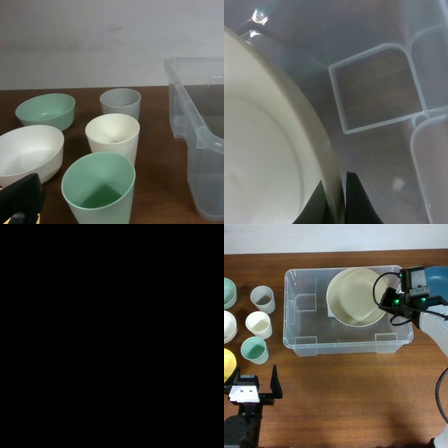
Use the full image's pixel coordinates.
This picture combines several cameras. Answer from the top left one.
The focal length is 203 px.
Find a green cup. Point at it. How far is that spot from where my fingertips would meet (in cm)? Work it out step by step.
Where the fingertips would meet: pixel (138, 183), depth ~ 9.5 cm
Green cup: pixel (98, 186), depth ~ 26.5 cm
Forward = object depth - fingertip depth = 26.5 - 9.5 = 17.0 cm
Right of the fingertips ~ -5.4 cm
Down from the fingertips ~ 6.3 cm
Total distance = sqrt(forward**2 + right**2 + down**2) = sqrt(17.0**2 + (-5.4)**2 + 6.3**2) = 18.9 cm
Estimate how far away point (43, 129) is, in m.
0.360
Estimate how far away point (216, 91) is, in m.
0.430
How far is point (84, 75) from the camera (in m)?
0.603
